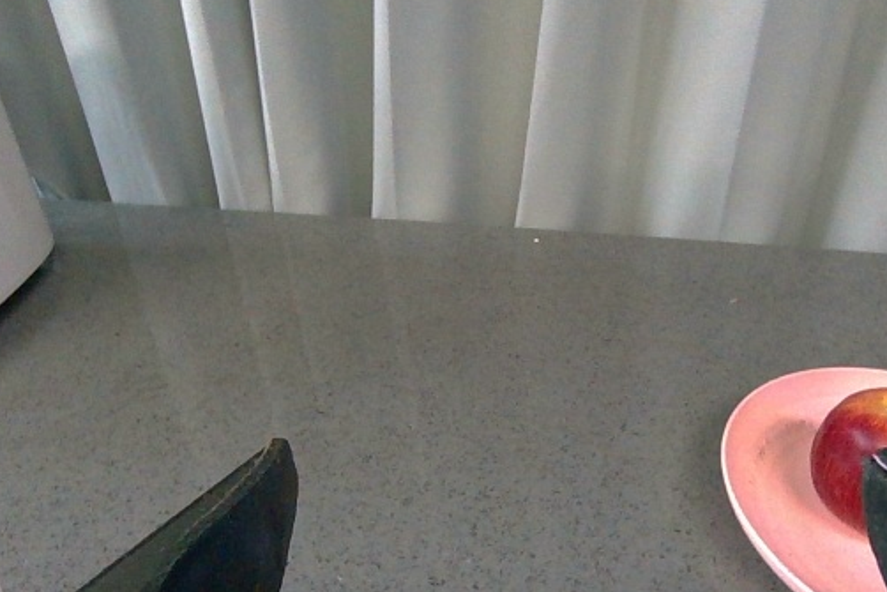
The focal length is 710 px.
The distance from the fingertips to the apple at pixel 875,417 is 33cm.
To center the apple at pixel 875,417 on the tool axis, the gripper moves 19cm to the right and 16cm down.
